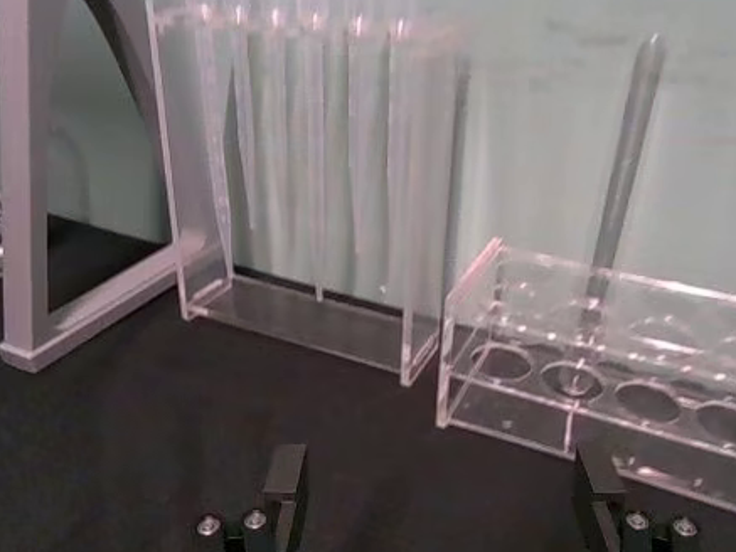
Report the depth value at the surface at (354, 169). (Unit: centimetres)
39.6
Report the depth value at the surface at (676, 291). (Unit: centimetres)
33.2
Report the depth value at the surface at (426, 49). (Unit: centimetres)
29.4
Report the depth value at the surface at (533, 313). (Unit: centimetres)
37.0
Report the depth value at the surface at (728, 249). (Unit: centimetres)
31.9
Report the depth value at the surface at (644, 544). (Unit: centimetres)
13.2
